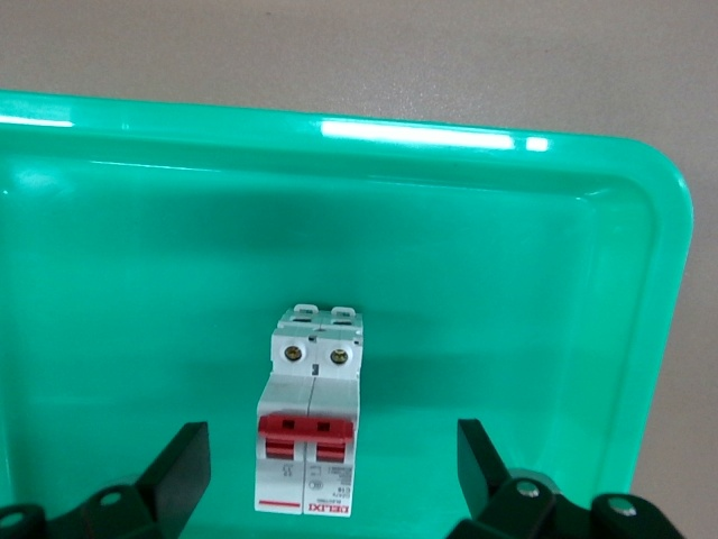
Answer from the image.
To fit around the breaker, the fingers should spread four centimetres.
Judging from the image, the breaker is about nine centimetres long.
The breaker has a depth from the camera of fifteen centimetres.
